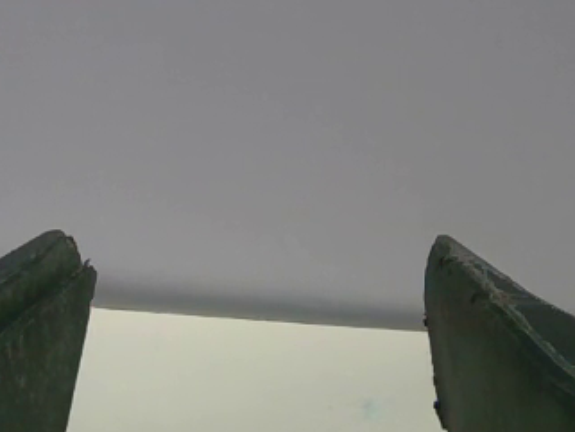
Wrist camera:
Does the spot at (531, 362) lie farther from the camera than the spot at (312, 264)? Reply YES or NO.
NO

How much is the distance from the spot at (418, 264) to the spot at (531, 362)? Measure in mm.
Around 546mm

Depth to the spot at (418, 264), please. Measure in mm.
Around 626mm

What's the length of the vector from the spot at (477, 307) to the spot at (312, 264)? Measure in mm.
Around 509mm

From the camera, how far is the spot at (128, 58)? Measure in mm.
Around 466mm

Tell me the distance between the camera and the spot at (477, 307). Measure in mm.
Around 108mm

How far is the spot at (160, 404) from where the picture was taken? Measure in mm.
Around 568mm

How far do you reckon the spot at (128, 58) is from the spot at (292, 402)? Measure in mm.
Around 286mm

